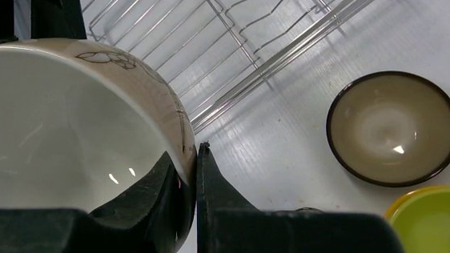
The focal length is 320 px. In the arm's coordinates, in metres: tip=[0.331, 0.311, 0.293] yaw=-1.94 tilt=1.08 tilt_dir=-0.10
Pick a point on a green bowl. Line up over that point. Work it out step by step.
Green bowl: at (419, 216)
Where the gripper would land: (298, 157)
Error right in the picture ≈ 0.115 m
Error up in the picture ≈ -0.054 m
Picture right, in the arm's axes = (cos(yaw), sin(yaw)) = (cos(-1.94), sin(-1.94)) = (-0.361, -0.933)
Picture up, in the arm's axes = (-sin(yaw), cos(yaw)) = (0.933, -0.361)
Move = error right * picture right + error up * picture up = 0.115 * (-0.361, -0.933) + (-0.054) * (0.933, -0.361) = (-0.092, -0.088) m
New position = tip + move = (0.331, 0.311) + (-0.092, -0.088) = (0.239, 0.223) m
Distance to move = sqrt((-0.092)^2 + (-0.088)^2) = 0.127 m
Already lined up (within 0.02 m)? 0.127 >= 0.02, so no
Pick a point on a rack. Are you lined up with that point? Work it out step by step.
Rack: at (218, 4)
Where the gripper would land: (298, 157)
Error right in the picture ≈ -0.105 m
Error up in the picture ≈ 0.226 m
Picture right, in the arm's axes = (cos(yaw), sin(yaw)) = (cos(-1.94), sin(-1.94)) = (-0.361, -0.933)
Picture up, in the arm's axes = (-sin(yaw), cos(yaw)) = (0.933, -0.361)
Move = error right * picture right + error up * picture up = -0.105 * (-0.361, -0.933) + 0.226 * (0.933, -0.361) = (0.249, 0.016) m
New position = tip + move = (0.331, 0.311) + (0.249, 0.016) = (0.580, 0.327) m
Distance to move = sqrt(0.249^2 + 0.016^2) = 0.250 m
Lined up (within 0.02 m)? 0.250 >= 0.02, so no
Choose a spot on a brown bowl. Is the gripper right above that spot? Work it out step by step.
Brown bowl: at (388, 124)
Where the gripper would land: (298, 157)
Error right in the picture ≈ 0.101 m
Error up in the picture ≈ 0.036 m
Picture right, in the arm's axes = (cos(yaw), sin(yaw)) = (cos(-1.94), sin(-1.94)) = (-0.361, -0.933)
Picture up, in the arm's axes = (-sin(yaw), cos(yaw)) = (0.933, -0.361)
Move = error right * picture right + error up * picture up = 0.101 * (-0.361, -0.933) + 0.036 * (0.933, -0.361) = (-0.003, -0.107) m
New position = tip + move = (0.331, 0.311) + (-0.003, -0.107) = (0.328, 0.204) m
Distance to move = sqrt((-0.003)^2 + (-0.107)^2) = 0.107 m
Lined up (within 0.02 m)? 0.107 >= 0.02, so no
